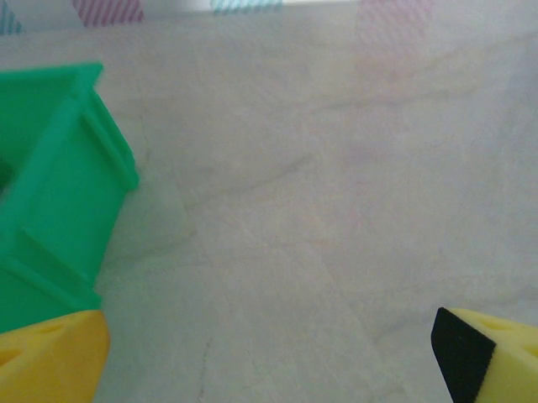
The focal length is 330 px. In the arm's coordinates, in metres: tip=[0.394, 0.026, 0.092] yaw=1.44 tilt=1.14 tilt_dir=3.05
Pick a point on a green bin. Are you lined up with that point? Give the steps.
Green bin: at (68, 171)
Where the gripper would land if lowered straight down: (285, 382)
Gap right in the image ~ -0.101 m
Gap up in the image ~ 0.086 m
Image right, in the arm's axes = (cos(yaw), sin(yaw)) = (cos(1.44), sin(1.44)) = (0.130, 0.991)
Image up, in the arm's axes = (-sin(yaw), cos(yaw)) = (-0.991, 0.130)
Move = gap right * image right + gap up * image up = -0.101 * (0.130, 0.991) + 0.086 * (-0.991, 0.130) = (-0.098, -0.089) m
Target = tip + move = (0.394, 0.026) + (-0.098, -0.089) = (0.296, -0.063) m
Length of the move = sqrt((-0.098)**2 + (-0.089)**2) = 0.132 m
Lined up (within 0.02 m)? 0.132 >= 0.02, so no
